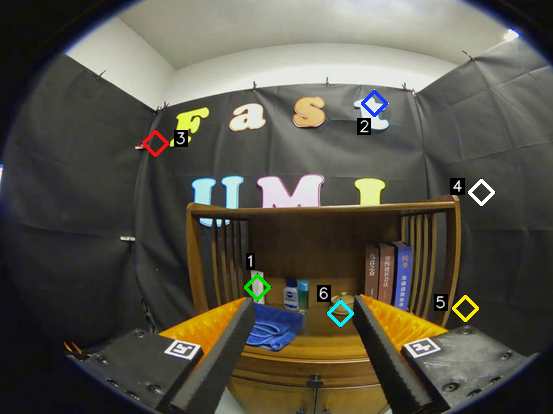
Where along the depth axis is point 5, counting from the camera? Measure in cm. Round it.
57
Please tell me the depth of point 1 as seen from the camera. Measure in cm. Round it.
65
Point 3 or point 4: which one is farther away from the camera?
point 3
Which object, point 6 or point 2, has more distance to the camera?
point 2
